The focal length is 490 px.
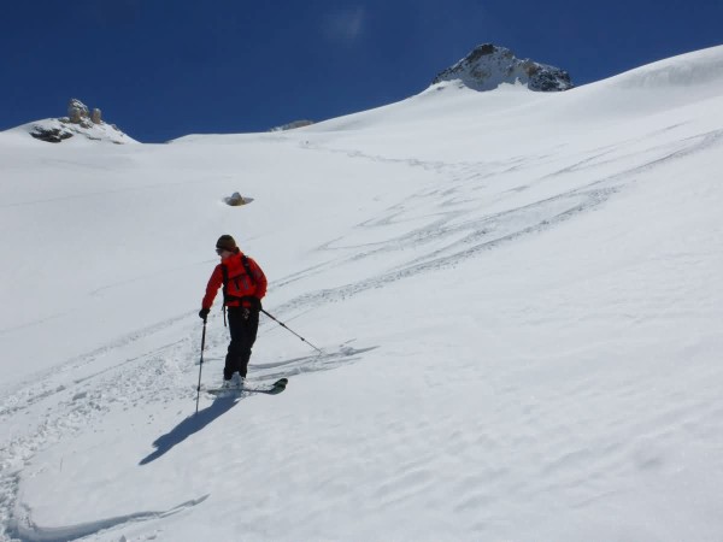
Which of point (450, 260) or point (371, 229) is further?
point (371, 229)

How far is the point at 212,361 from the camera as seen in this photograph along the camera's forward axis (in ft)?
26.5

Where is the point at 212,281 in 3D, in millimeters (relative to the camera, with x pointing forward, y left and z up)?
(6160, 1880, -129)

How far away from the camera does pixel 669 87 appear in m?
47.6

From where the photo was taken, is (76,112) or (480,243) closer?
(480,243)

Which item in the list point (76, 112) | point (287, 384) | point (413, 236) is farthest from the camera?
point (76, 112)

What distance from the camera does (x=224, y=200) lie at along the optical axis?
27484 mm

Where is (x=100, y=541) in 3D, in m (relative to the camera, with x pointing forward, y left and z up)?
(3.89, 2.08, -2.16)

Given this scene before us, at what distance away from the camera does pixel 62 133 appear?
5984 cm

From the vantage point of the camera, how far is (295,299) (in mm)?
11305

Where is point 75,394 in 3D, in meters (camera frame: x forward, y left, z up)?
(8.08, 4.74, -2.05)

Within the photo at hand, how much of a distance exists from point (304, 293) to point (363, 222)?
31.4 feet

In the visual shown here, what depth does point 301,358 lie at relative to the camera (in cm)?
711

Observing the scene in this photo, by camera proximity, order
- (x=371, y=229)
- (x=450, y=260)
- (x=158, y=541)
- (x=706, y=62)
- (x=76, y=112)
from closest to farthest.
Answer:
1. (x=158, y=541)
2. (x=450, y=260)
3. (x=371, y=229)
4. (x=706, y=62)
5. (x=76, y=112)

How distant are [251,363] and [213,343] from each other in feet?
7.39

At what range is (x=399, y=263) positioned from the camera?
12.6 metres

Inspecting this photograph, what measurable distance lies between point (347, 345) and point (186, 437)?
2.55 metres

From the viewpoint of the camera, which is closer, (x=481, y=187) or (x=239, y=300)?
(x=239, y=300)

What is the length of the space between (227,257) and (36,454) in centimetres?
324

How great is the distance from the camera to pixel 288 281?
1395 centimetres

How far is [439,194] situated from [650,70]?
139ft

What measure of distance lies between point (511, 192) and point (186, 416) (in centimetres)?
1514

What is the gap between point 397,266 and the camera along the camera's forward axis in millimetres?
12203
